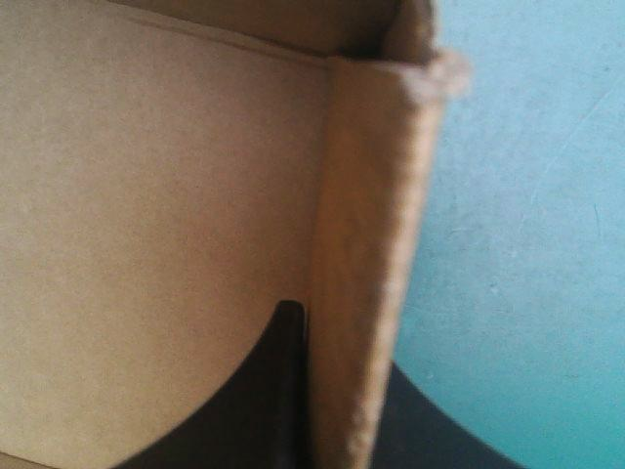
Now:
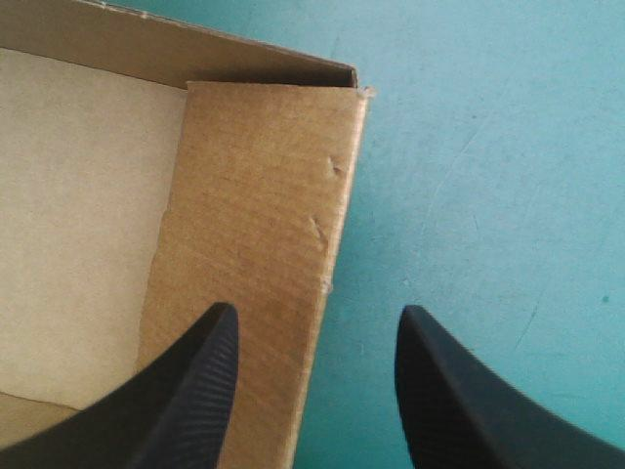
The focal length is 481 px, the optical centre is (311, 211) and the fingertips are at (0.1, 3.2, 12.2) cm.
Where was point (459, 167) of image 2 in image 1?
[580, 138]
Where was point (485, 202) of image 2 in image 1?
[611, 187]
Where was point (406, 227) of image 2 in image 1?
[500, 217]
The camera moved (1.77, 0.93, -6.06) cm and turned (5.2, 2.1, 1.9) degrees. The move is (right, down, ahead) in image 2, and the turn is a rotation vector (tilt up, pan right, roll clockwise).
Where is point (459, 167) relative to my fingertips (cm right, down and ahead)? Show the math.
In image 1: (580, 138)
Lens distortion: small
Without the rotation = (580, 138) rotated by (-5.2, -2.1, -1.9) degrees = (553, 175)
Parallax in x = 553 - 459 = 94 px
Pixels from centre = 553 - 311 = 242 px
Depth = (focal length * move right - pixels from centre * move ahead) / parallax = (481 * 1.77 - 242 * (-6.06)) / 94 = (851.37 - (-1466.52)) / 94 = 2317.89 / 94 = 24.7 cm
Right of the camera = (x - centre x) * depth / focal length = (459 - 311) * 24.7 / 481 = 7.6 cm
Down from the camera = (y - centre y) * depth / focal length = (167 - 211) * 24.7 / 481 = -2.3 cm
Offset = (right, down, depth) - fingertips = (7.6, -2.3, 24.7) - (0.1, 3.2, 12.2) = (7.5, -5.5, 12.5) cm
Would closing now pinch that exact spot? no
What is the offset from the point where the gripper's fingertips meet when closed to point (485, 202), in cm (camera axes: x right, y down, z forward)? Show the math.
In image 1: (611, 187)
Lens distortion: small
Without the rotation = (611, 187) rotated by (-5.2, -2.1, -1.9) degrees = (586, 221)
Parallax in x = 586 - 485 = 101 px
Pixels from centre = 586 - 311 = 275 px
Depth = (focal length * move right - pixels from centre * move ahead) / parallax = (481 * 1.77 - 275 * (-6.06)) / 101 = (851.37 - (-1666.5)) / 101 = 2517.87 / 101 = 24.9 cm
Right of the camera = (x - centre x) * depth / focal length = (485 - 311) * 24.9 / 481 = 9.0 cm
Down from the camera = (y - centre y) * depth / focal length = (202 - 211) * 24.9 / 481 = -0.5 cm
Offset = (right, down, depth) - fingertips = (9.0, -0.5, 24.9) - (0.1, 3.2, 12.2) = (8.9, -3.7, 12.7) cm
Would closing now pinch that exact spot? no
